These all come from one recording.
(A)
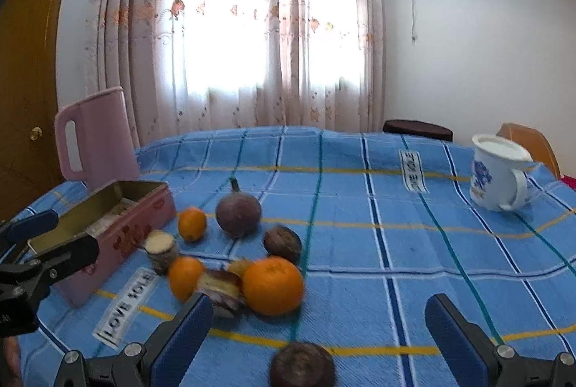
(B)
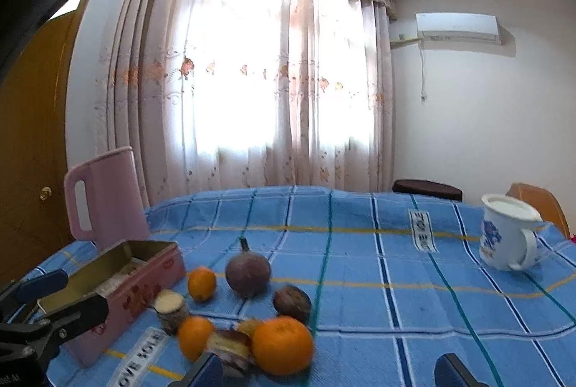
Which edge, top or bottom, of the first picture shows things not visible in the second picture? Bottom.
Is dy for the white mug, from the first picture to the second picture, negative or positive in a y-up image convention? Negative.
